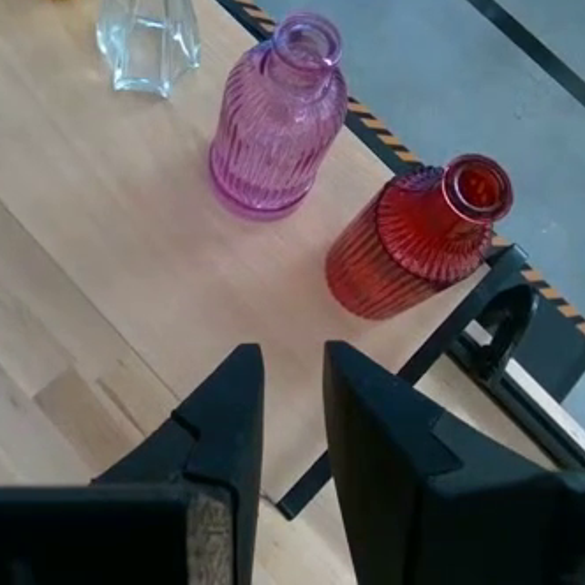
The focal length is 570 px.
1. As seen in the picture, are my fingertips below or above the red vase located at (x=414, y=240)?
below
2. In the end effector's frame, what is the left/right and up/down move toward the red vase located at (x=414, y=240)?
right: 66 millimetres, then down: 21 millimetres
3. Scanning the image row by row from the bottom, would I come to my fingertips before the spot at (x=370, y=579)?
no
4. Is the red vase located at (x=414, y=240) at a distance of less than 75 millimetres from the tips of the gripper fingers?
no
